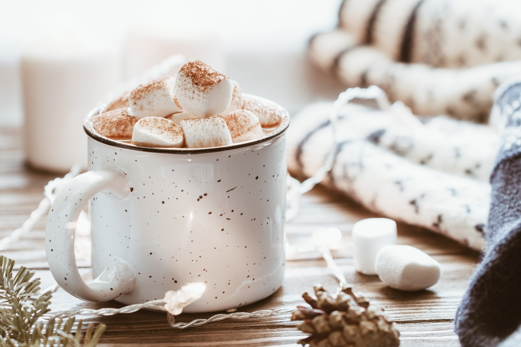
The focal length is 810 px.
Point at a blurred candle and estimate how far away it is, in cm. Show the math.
Position in the image: (63, 94)
Edges: (44, 169), (78, 32)
Size in pixels = sqrt((78 - 44)**2 + (169 - 32)**2) = 141 px
Actual size ~ 9.1 cm
Depth = focal length * actual size / size in pixels = 810 * 9.1 / 141 = 52.3 cm
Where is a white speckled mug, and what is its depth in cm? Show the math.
Position in the image: (176, 220)
Edges: (47, 233), (283, 212)
Size in pixels = sqrt((283 - 47)**2 + (233 - 212)**2) = 237 px
Actual size ~ 10.0 cm
Depth = focal length * actual size / size in pixels = 810 * 10.0 / 237 = 34.2 cm
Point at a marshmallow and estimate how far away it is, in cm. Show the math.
Position in the image: (406, 268)
Edges: (376, 260), (439, 276)
Size in pixels = sqrt((439 - 376)**2 + (276 - 260)**2) = 65 px
Actual size ~ 2.9 cm
Depth = focal length * actual size / size in pixels = 810 * 2.9 / 65 = 36.1 cm
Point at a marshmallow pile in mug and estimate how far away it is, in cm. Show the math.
Position in the image: (187, 112)
Edges: (92, 118), (278, 109)
Size in pixels = sqrt((278 - 92)**2 + (118 - 109)**2) = 186 px
Actual size ~ 7.9 cm
Depth = focal length * actual size / size in pixels = 810 * 7.9 / 186 = 34.4 cm
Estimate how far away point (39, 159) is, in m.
0.53
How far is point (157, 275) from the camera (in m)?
0.35
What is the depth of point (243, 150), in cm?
33.6
